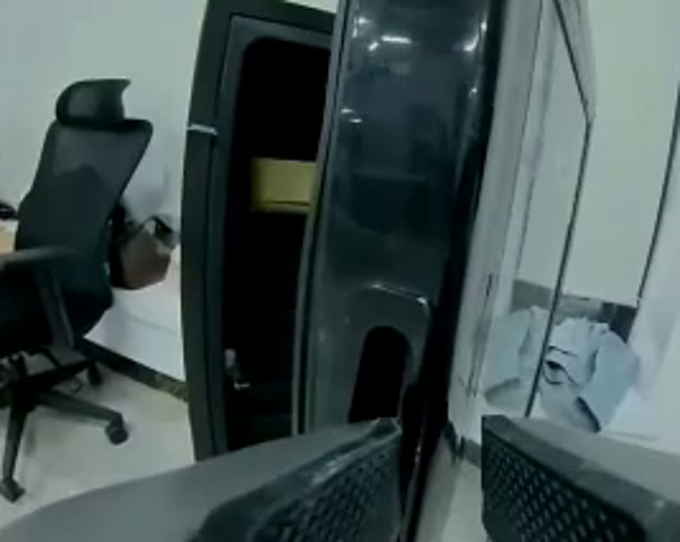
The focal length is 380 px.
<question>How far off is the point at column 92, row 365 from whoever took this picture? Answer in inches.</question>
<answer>57.5</answer>
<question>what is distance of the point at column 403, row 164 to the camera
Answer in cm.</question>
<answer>8.9</answer>
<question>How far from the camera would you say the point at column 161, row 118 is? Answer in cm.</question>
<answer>139.4</answer>
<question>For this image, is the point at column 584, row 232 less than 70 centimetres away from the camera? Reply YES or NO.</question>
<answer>NO.</answer>
